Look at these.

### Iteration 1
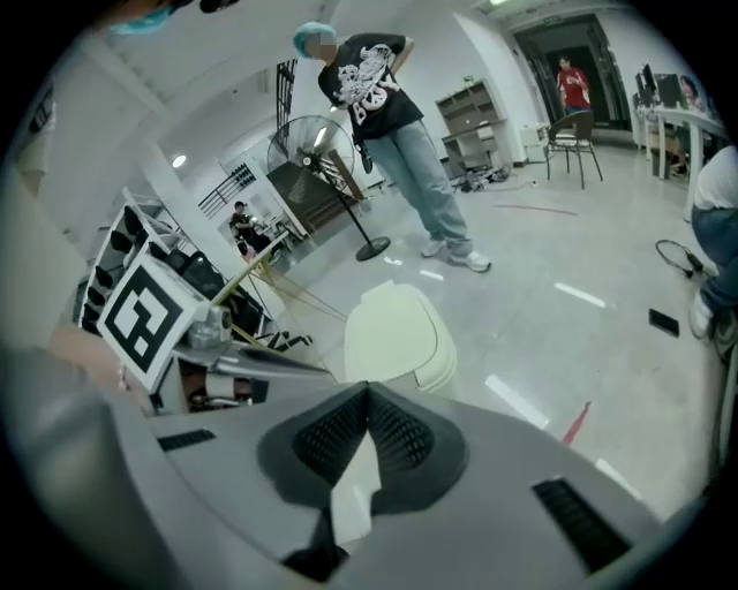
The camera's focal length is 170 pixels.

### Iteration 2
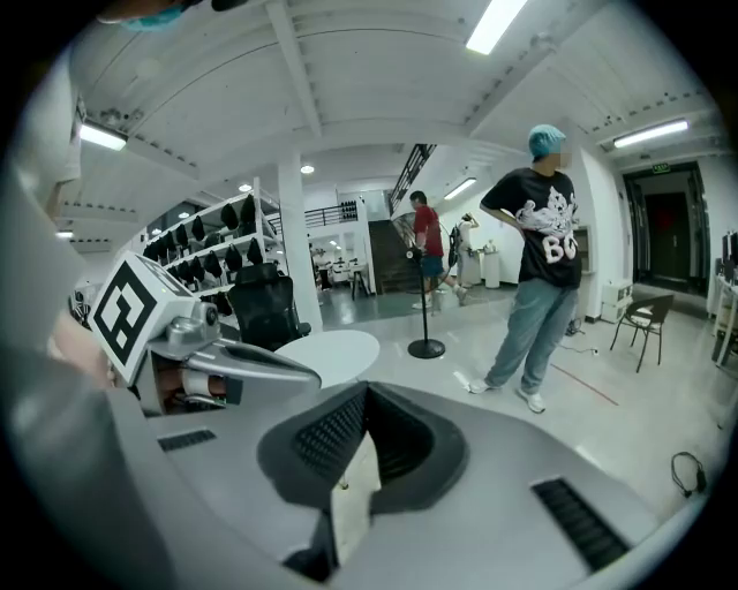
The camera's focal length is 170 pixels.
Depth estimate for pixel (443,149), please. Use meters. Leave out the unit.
2.362
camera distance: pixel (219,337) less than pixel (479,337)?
Yes
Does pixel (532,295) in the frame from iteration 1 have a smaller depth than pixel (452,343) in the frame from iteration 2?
Yes
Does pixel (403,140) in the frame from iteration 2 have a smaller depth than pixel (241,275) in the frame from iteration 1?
No
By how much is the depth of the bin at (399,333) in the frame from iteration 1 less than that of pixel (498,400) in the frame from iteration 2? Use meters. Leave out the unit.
0.611
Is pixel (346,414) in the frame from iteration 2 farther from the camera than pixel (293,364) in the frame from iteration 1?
No
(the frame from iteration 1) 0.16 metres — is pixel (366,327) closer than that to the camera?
No
